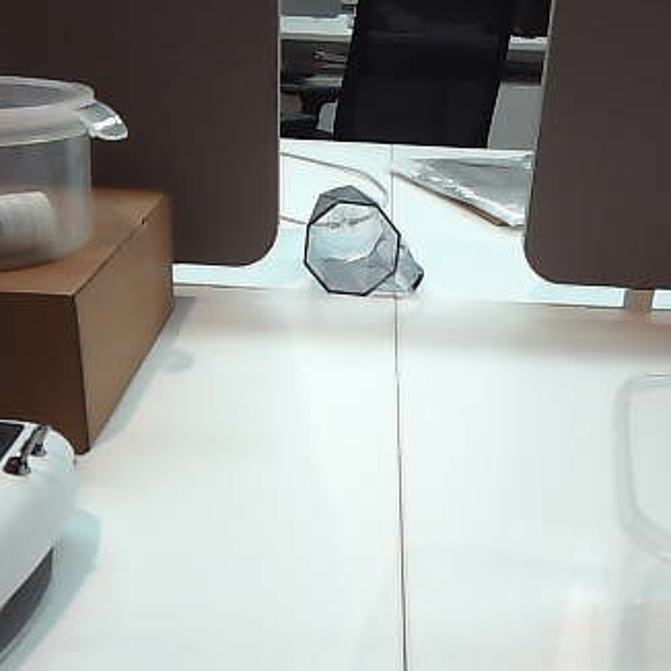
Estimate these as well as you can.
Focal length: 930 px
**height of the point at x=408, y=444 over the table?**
0.0 centimeters.

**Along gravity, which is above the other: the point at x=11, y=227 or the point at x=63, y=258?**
The point at x=11, y=227.

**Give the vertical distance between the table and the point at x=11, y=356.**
5.6 centimeters.

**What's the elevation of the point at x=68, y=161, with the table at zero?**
14.1 centimeters.

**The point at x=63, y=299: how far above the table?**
8.8 centimeters.

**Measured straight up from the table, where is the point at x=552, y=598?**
0.0 centimeters.

